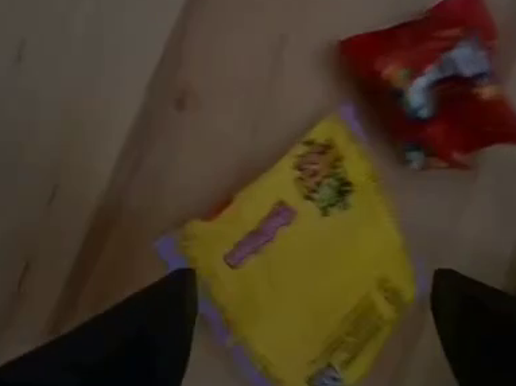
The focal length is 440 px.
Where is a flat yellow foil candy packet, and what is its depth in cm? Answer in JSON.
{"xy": [301, 288], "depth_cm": 13.1}
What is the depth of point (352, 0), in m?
0.15
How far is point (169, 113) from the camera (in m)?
0.12
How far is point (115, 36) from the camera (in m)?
0.11
